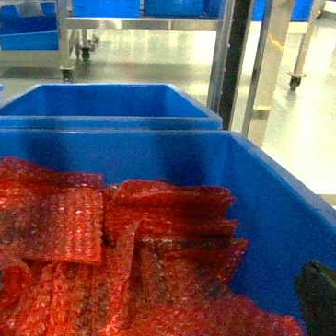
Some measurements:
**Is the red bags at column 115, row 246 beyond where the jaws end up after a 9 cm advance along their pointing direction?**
Yes

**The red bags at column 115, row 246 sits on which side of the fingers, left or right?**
left

